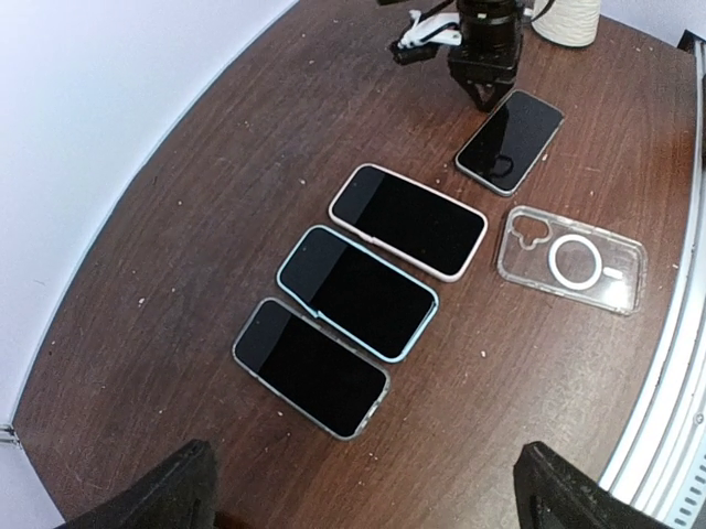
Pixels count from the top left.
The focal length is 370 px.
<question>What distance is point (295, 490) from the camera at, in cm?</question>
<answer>Approximately 30.3 centimeters.</answer>
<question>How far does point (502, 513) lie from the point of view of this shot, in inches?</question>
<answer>Approximately 10.2 inches.</answer>
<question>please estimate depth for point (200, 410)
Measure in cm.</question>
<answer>Approximately 34.8 centimeters.</answer>
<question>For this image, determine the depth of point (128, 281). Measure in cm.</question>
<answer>Approximately 42.8 centimeters.</answer>
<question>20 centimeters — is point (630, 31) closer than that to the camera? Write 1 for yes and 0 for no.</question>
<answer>0</answer>
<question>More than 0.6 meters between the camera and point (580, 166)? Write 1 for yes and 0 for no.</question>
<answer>0</answer>
